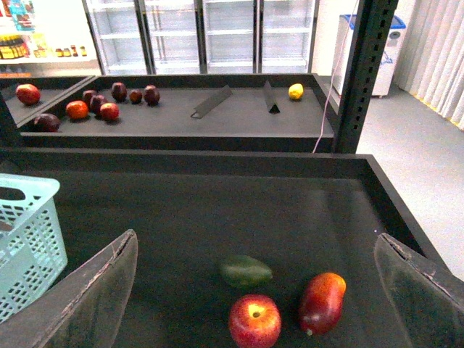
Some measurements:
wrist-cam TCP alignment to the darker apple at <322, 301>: Right by 14 centimetres, down by 33 centimetres
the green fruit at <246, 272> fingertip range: 44 centimetres
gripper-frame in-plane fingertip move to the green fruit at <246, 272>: Right by 2 centimetres, down by 34 centimetres
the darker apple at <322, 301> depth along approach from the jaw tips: 22 centimetres
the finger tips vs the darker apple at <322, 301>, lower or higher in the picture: Higher
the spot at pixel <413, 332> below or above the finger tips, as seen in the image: Below
